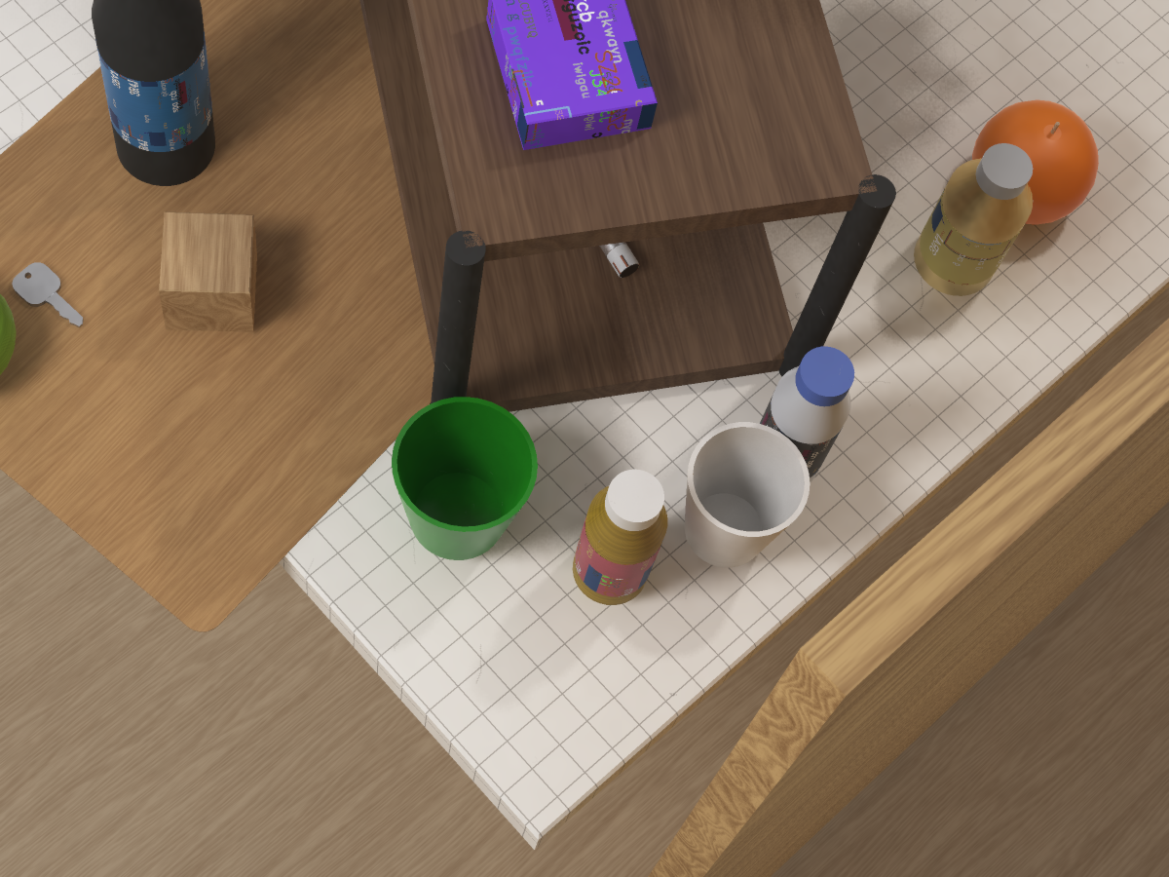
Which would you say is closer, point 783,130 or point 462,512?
point 783,130

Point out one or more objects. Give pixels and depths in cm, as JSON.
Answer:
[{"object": "key", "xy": [44, 291], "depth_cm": 122.5}, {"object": "bottle", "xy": [812, 403], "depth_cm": 113.3}]

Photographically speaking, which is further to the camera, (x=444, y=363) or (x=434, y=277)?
(x=434, y=277)

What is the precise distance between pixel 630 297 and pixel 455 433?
0.494 ft

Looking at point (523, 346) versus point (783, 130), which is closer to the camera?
point (783, 130)

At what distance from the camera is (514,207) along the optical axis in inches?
40.98

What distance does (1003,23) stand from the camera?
1.38 metres

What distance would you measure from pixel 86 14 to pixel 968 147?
0.56 meters

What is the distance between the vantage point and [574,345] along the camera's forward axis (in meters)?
1.23

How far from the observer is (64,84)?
1.29 m

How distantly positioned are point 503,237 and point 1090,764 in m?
1.24

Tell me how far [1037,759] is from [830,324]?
1.01 metres

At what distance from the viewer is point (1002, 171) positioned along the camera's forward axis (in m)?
1.20

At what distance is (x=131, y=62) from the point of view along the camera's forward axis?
1144 mm

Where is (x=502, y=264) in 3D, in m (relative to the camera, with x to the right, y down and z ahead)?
(-0.049, -0.104, 1.249)

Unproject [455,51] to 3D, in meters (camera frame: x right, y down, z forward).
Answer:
(-0.066, -0.199, 1.073)

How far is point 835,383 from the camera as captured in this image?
3.690 feet

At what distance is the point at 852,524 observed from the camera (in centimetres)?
122.6
